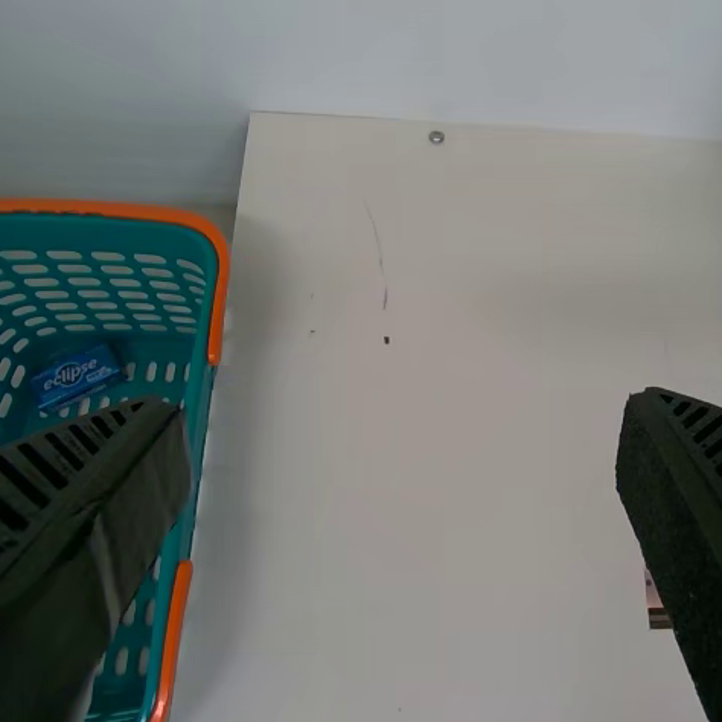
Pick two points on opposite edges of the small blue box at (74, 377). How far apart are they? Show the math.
Real size ~ 4.2 cm
Edge pixels: (66, 356), (83, 397)
Size in the image = sqrt((83 - 66)**2 + (397 - 356)**2) = 44 px
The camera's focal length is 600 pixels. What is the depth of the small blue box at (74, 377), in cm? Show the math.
Distance from the camera = focal length * real size / size in the image = 600 * 4.2 / 44 = 57.3 cm
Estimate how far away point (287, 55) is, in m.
0.492
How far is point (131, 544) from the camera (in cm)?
9.1
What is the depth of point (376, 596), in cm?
39.8
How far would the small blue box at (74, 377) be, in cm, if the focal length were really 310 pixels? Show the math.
Distance from the camera = focal length * real size / size in the image = 310 * 4.2 / 44 = 29.6 cm
